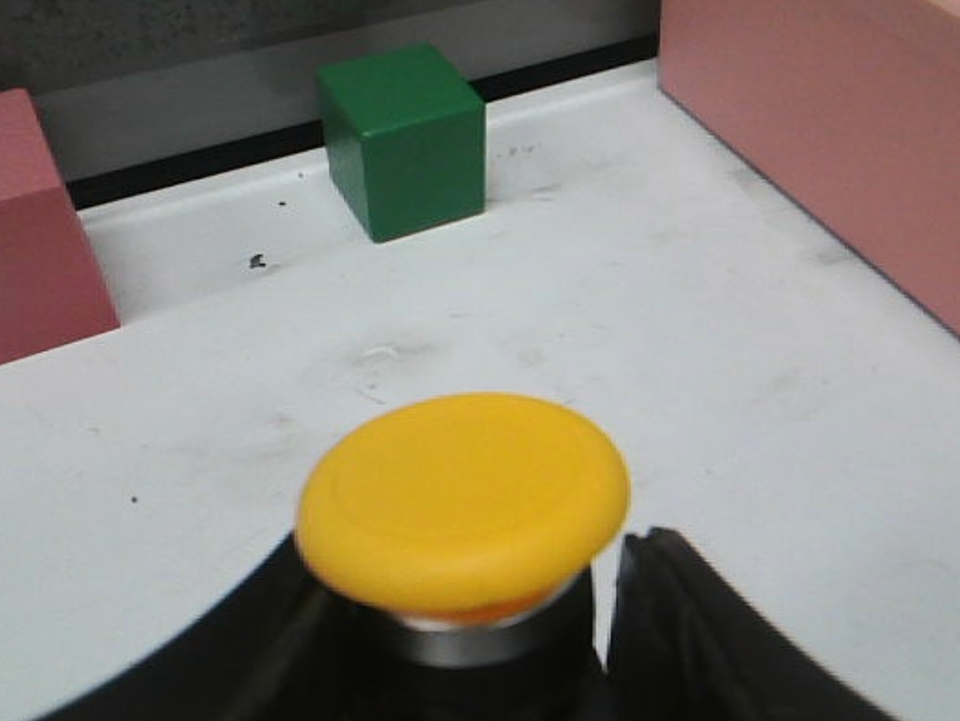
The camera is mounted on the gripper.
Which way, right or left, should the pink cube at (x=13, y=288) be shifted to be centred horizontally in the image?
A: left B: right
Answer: B
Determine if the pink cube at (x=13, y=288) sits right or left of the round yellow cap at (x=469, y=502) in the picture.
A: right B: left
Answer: B
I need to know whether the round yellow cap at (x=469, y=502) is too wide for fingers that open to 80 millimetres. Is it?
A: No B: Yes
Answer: A
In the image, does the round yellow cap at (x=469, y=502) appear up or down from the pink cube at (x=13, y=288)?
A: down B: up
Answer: A
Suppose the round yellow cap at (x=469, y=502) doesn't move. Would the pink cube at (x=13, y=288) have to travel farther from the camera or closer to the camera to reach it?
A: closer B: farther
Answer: A
